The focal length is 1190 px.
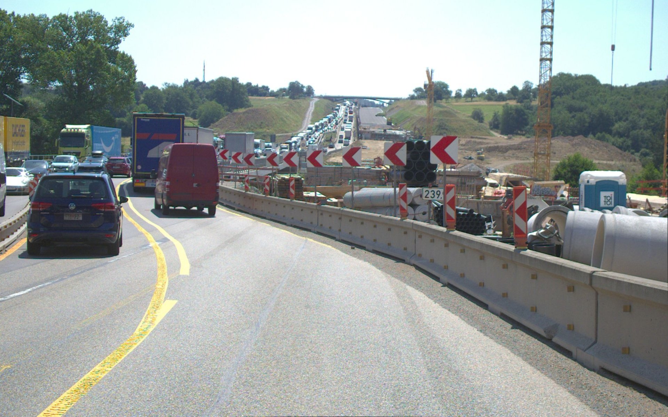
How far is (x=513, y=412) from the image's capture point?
26.7 feet

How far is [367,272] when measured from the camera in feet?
66.5

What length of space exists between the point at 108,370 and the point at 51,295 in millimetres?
6311

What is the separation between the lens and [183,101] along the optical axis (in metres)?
60.0

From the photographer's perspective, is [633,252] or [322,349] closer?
[322,349]

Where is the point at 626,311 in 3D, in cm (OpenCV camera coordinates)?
(233, 84, 945)

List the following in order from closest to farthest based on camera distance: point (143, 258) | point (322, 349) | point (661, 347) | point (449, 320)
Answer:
point (661, 347)
point (322, 349)
point (449, 320)
point (143, 258)

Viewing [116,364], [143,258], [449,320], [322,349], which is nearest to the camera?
[116,364]

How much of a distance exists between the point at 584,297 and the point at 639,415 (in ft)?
8.85

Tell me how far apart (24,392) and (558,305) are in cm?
538

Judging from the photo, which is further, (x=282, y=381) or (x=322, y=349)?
(x=322, y=349)

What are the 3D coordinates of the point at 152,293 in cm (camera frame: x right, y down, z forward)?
(-243, 120, 1610)

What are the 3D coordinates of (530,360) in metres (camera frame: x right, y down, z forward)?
(1.77, 1.38, 10.62)

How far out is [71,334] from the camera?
38.9 ft

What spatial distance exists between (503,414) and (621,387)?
4.91ft

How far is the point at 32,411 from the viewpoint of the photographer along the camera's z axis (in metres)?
7.90

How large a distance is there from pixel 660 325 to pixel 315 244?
1996 centimetres

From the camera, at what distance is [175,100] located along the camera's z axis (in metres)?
59.8

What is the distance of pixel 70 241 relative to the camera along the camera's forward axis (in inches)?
874

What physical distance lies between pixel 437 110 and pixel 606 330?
11604 millimetres

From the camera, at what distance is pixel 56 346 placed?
10999 millimetres

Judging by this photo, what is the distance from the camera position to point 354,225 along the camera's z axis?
29613mm
